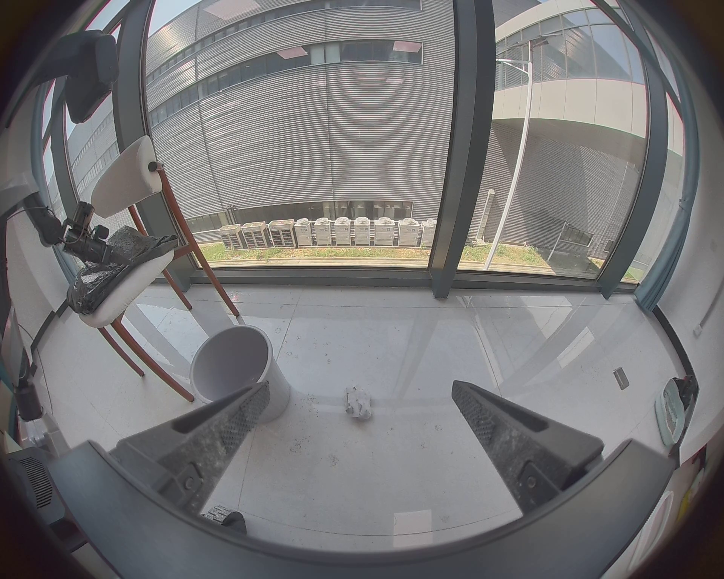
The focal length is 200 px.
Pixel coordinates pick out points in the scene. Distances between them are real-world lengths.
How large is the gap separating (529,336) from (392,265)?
752 mm

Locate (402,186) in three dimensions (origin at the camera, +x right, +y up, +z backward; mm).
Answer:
(170, 433, -749)

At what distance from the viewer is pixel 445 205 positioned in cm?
73.1

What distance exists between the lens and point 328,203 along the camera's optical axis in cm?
81.2

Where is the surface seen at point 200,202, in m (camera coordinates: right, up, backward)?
(-0.850, 0.460, -0.794)

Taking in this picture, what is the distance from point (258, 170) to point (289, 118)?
256mm

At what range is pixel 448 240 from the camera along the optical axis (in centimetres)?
73.4

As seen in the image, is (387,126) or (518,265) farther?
(518,265)

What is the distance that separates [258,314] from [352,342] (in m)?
0.459

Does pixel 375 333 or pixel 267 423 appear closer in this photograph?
pixel 267 423

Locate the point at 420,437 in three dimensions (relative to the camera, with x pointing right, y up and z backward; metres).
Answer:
(0.170, -0.422, -0.469)

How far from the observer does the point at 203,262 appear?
61.4 centimetres

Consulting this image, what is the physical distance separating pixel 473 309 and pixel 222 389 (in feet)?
3.395

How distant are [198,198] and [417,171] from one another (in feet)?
3.532

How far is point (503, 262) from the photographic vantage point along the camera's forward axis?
93.6 centimetres

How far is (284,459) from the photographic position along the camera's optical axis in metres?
0.417

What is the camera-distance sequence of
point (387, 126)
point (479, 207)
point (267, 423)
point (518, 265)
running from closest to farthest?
1. point (267, 423)
2. point (387, 126)
3. point (479, 207)
4. point (518, 265)

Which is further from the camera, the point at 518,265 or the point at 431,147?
the point at 518,265

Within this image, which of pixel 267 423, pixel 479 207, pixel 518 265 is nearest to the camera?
pixel 267 423

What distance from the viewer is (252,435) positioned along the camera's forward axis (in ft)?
1.505

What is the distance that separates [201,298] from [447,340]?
1.262 metres

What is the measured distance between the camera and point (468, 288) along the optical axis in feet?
3.171

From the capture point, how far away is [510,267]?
3.112ft
